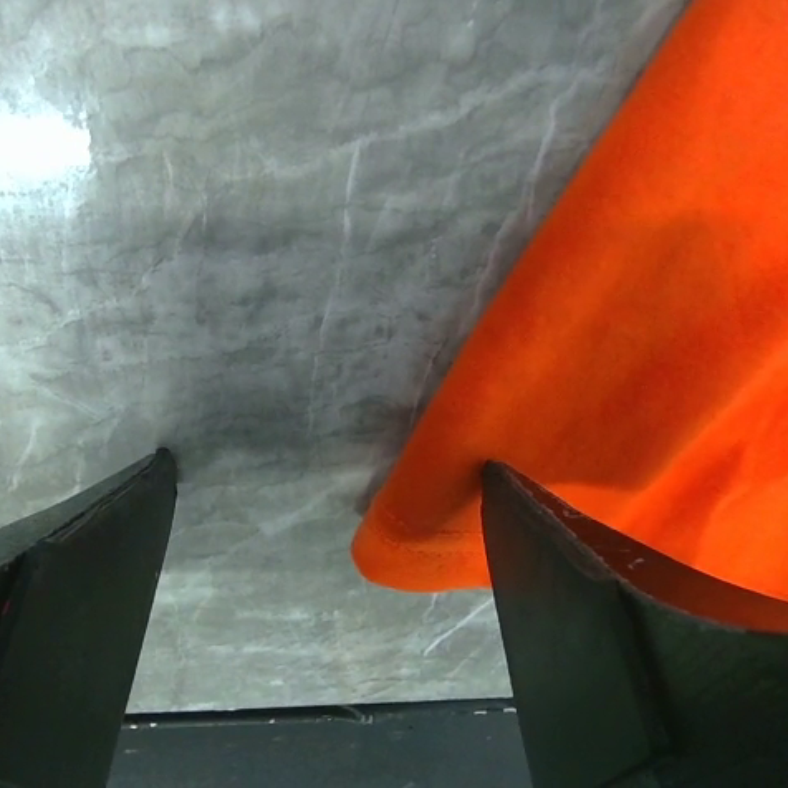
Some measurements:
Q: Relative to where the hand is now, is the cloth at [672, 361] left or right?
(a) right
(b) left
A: a
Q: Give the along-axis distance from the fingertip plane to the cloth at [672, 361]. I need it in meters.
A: 0.010 m
